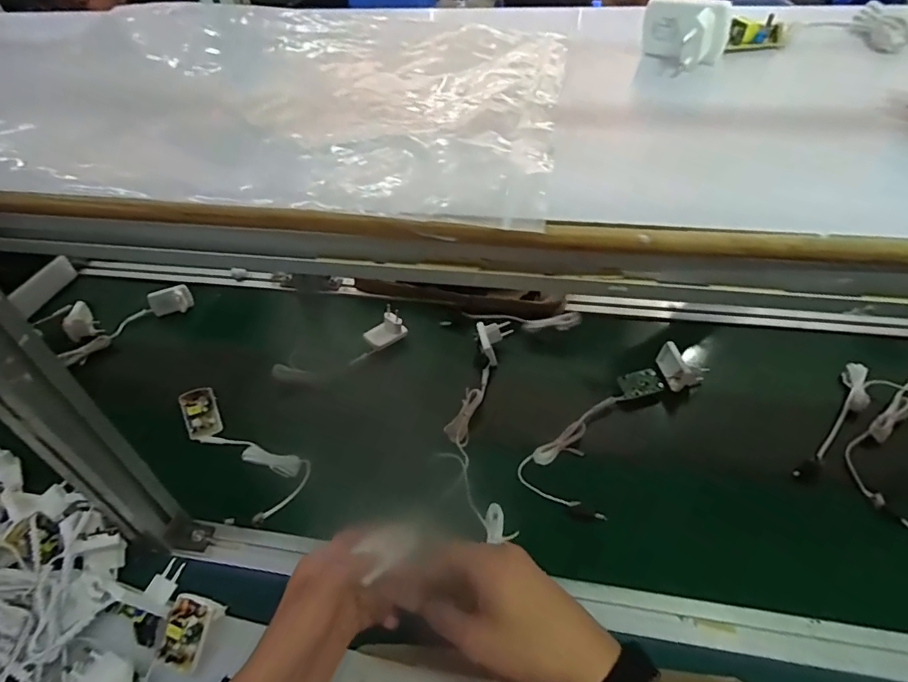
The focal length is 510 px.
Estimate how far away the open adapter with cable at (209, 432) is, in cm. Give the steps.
Endpoints: (193, 389), (282, 509)
Physical size: about 18.2 cm
Size in the image = sqrt((282 - 193)^2 + (509 - 389)^2) = 149 px
Distance = focal length * physical size / size in the image = 510 * 18.2 / 149 = 62.3 cm
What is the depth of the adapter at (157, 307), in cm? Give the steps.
Endpoints: (57, 357), (190, 290)
Physical size: about 23.6 cm
Size in the image = sqrt((190 - 57)^2 + (357 - 290)^2) = 149 px
Distance = focal length * physical size / size in the image = 510 * 23.6 / 149 = 80.8 cm
